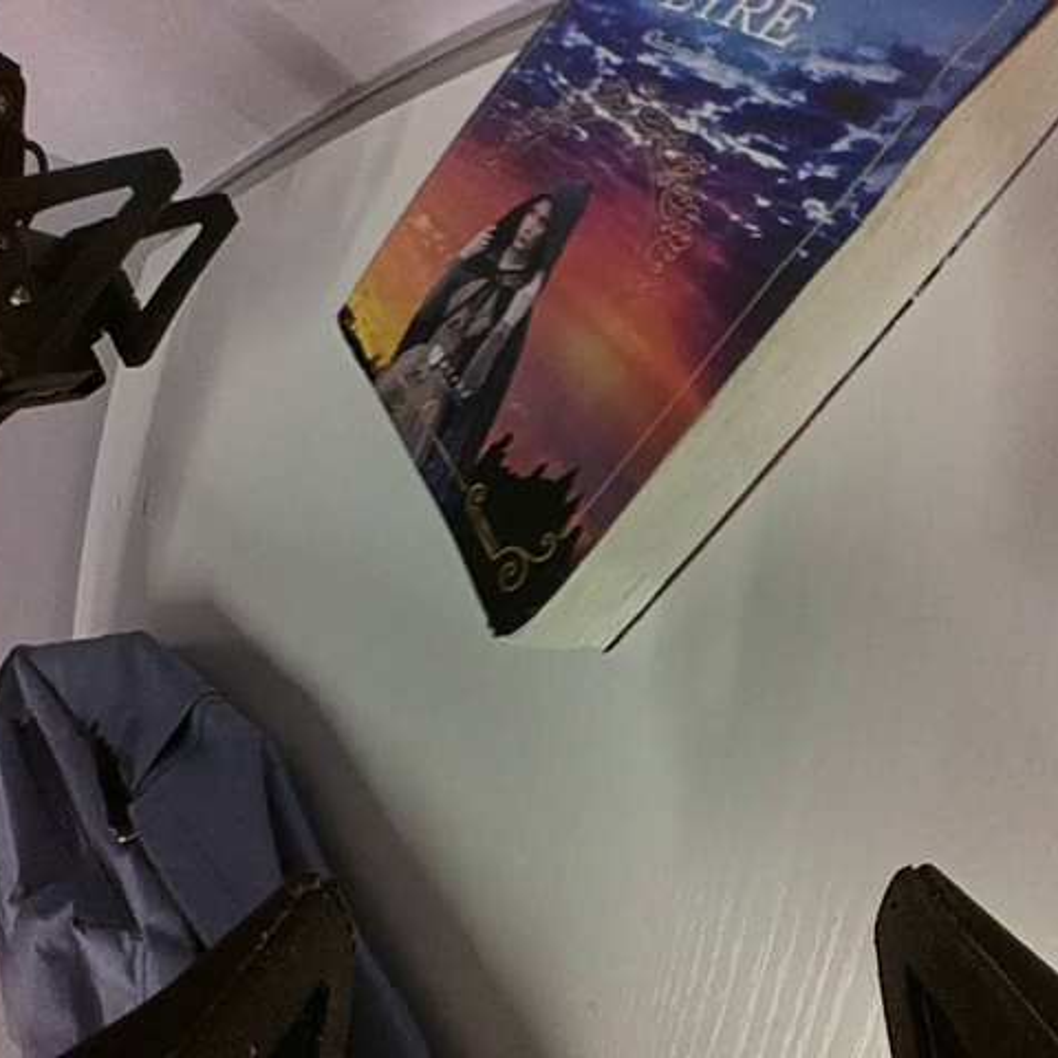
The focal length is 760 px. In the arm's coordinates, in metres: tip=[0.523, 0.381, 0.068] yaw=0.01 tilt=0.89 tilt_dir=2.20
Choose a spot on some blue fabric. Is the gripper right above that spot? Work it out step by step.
Blue fabric: at (100, 915)
Spot straight below the gripper: (811, 835)
Error right in the image ≈ -0.214 m
Error up in the image ≈ -0.054 m
Image right, in the arm's axes = (cos(yaw), sin(yaw)) = (cos(0.01), sin(0.01)) = (1.000, 0.010)
Image up, in the arm's axes = (-sin(yaw), cos(yaw)) = (-0.010, 1.000)
Move = error right · image right + error up · image up = -0.214 · (1.000, 0.010) + (-0.054) · (-0.010, 1.000) = (-0.213, -0.056) m
Target = tip + move = (0.523, 0.381) + (-0.213, -0.056) = (0.310, 0.325) m
Length of the move = √((-0.213)² + (-0.056)²) = 0.220 m
Lined up (within 0.02 m)? 0.220 ≥ 0.02, so no
